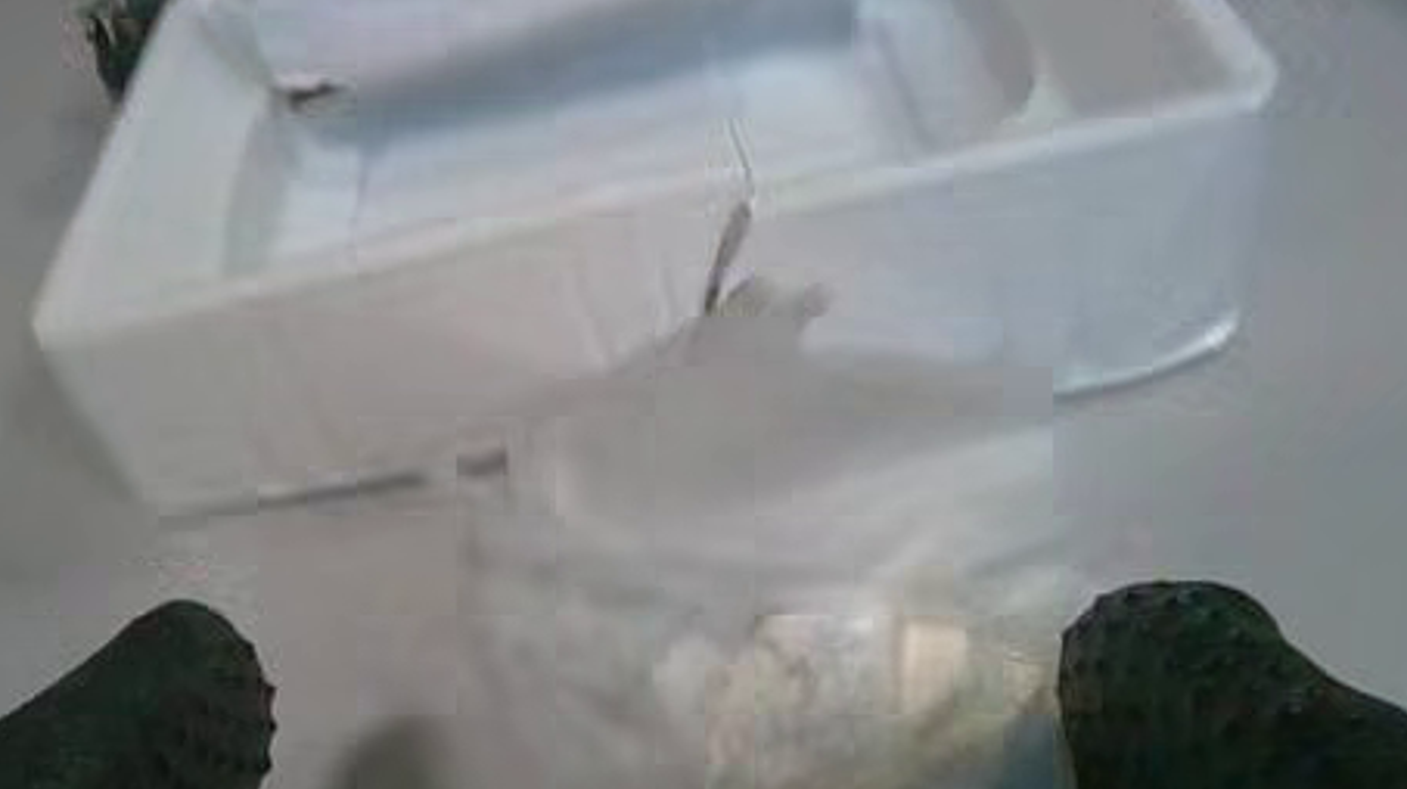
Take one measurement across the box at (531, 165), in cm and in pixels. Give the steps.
Real span ~ 14.8 cm
Endpoints: (69, 228), (1269, 65)
Apparent span = sqrt((1269 - 69)**2 + (228 - 65)**2) = 1211 px
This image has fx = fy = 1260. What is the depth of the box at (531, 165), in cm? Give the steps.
Depth = focal length * real span / apparent span = 1260 * 14.8 / 1211 = 15.4 cm
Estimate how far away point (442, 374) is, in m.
0.157
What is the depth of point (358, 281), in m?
0.148
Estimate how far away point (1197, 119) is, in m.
0.132
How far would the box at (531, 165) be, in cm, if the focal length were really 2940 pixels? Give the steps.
Depth = focal length * real span / apparent span = 2940 * 14.8 / 1211 = 35.9 cm
